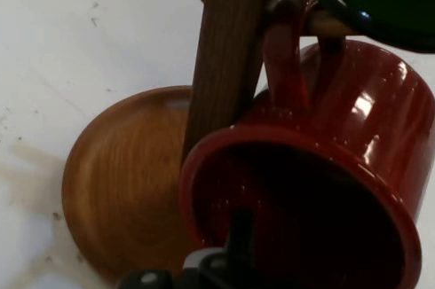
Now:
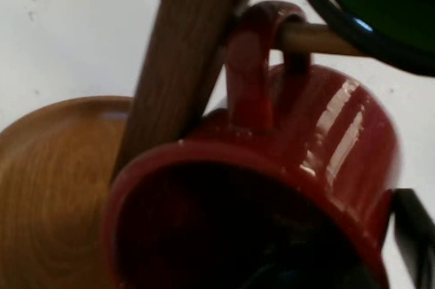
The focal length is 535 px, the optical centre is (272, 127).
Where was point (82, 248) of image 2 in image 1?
[164, 221]
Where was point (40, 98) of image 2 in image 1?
[113, 95]
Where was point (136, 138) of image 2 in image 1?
[198, 124]
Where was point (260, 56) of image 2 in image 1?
[292, 44]
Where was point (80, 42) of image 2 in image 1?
[140, 39]
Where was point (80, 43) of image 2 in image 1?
[141, 41]
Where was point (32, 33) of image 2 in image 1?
[99, 37]
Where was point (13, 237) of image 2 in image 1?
[107, 216]
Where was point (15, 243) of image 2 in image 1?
[109, 221]
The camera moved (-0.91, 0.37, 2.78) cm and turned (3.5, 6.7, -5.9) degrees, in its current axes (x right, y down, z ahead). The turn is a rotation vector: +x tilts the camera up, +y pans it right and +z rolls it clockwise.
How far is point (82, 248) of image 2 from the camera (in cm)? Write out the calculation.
In image 1: (164, 221)
Lens distortion: small
Corrected for the turn = (164, 221) rotated by (-3.5, -6.7, 5.9) degrees = (84, 243)
Parallax in y = 243 − 248 = -5 px, too small to triangulate
Depth ≈ 25.3 cm
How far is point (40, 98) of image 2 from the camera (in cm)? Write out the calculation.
In image 1: (113, 95)
Lens distortion: small
Corrected for the turn = (113, 95) rotated by (-3.5, -6.7, 5.9) degrees = (45, 107)
Parallax in y = 107 − 98 = 9 px, too small to triangulate
Depth ≈ 31.4 cm
